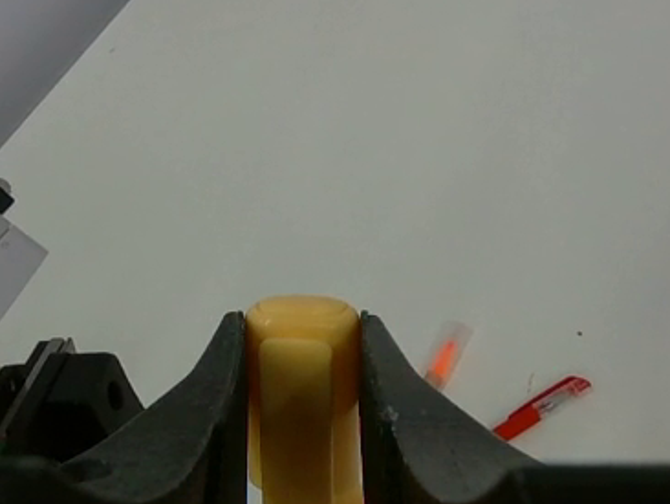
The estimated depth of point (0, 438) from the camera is 16.3 centimeters.
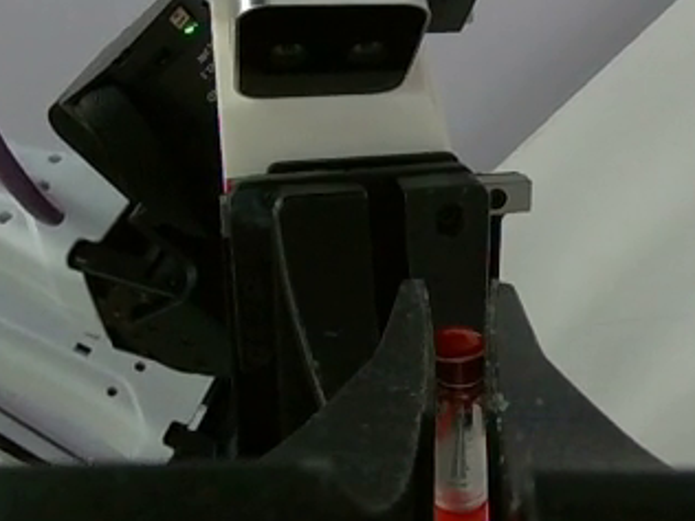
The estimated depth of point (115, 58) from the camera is 26.7 centimeters.
